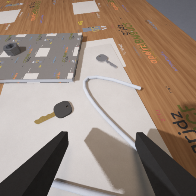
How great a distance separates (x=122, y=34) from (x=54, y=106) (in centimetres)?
25.7

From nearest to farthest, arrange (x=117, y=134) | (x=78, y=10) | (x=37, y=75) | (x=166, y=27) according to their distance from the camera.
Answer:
(x=117, y=134)
(x=37, y=75)
(x=166, y=27)
(x=78, y=10)

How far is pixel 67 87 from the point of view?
0.627 ft

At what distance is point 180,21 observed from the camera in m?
1.558

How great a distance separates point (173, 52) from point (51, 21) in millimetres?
366

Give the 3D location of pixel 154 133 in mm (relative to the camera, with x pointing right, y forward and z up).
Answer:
(76, 140, -48)

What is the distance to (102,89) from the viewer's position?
0.607 feet

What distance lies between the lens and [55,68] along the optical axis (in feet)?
0.664

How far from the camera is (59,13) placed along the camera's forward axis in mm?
378

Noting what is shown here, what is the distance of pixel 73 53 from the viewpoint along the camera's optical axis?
0.741 feet

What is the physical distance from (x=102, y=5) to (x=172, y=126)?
46.7 centimetres

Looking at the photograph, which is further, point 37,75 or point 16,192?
point 37,75

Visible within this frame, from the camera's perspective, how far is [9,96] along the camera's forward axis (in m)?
0.187

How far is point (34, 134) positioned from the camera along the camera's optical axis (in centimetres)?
14.8

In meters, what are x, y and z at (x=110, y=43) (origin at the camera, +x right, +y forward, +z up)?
(0.030, 0.260, 0.132)

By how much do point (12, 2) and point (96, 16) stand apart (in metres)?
0.408

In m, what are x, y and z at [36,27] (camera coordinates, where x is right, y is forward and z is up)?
(-0.186, 0.328, 0.213)

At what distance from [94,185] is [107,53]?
23.6cm

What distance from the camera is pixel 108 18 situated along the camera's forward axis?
33.9cm

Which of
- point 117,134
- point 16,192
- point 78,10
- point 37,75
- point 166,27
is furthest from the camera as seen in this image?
point 78,10

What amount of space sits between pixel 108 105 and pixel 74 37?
0.656 ft

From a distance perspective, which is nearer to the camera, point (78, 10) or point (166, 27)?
point (166, 27)
